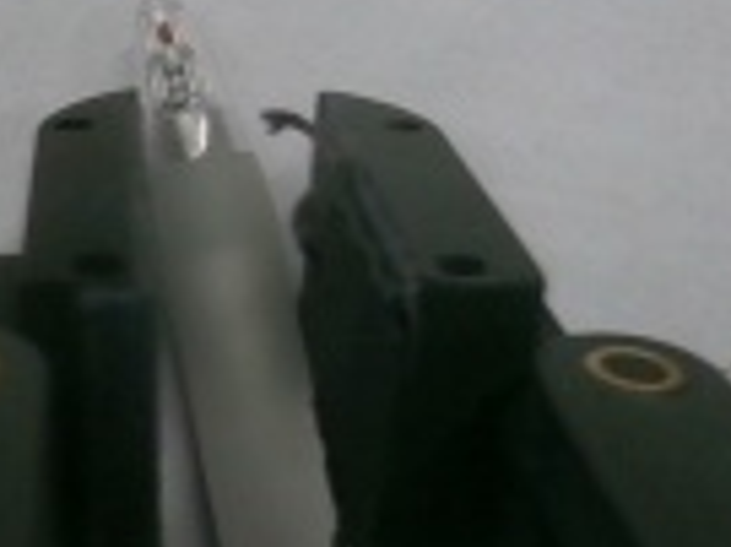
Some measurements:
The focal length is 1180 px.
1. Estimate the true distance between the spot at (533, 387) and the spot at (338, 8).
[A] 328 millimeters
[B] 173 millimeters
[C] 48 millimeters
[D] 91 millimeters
C
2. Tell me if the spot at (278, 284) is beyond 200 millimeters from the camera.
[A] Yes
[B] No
B
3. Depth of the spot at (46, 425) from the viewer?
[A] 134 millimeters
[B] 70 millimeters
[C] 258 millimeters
B
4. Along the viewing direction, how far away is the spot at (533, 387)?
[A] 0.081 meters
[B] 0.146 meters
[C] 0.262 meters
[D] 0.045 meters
A
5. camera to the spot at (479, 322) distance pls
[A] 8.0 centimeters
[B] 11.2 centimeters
A
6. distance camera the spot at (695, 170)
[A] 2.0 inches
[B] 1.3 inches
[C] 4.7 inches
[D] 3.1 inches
C
